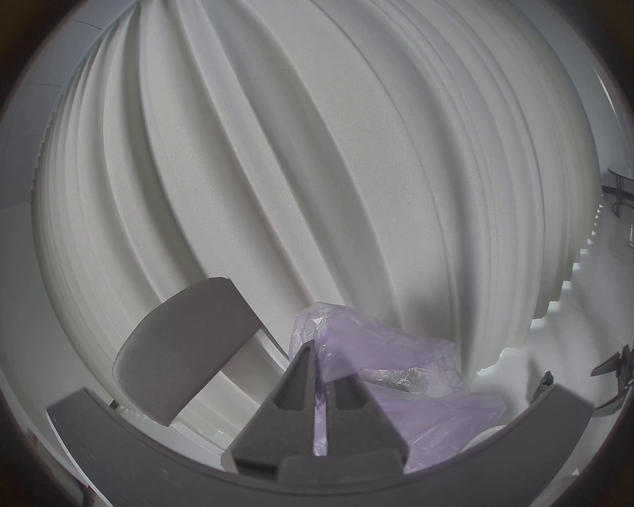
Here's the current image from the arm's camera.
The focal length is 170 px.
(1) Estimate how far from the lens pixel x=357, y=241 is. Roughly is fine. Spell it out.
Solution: Thirty-four centimetres.
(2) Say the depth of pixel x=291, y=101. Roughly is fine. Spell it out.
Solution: Twenty-six centimetres.
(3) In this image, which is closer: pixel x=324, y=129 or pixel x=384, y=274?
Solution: Pixel x=324, y=129.
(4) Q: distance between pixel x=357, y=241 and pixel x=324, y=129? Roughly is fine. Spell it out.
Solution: Twenty-four centimetres.
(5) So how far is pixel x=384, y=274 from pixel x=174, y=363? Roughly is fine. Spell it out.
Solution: Fifty-two centimetres.
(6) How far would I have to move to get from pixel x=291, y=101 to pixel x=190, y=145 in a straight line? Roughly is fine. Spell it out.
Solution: Twenty-six centimetres.
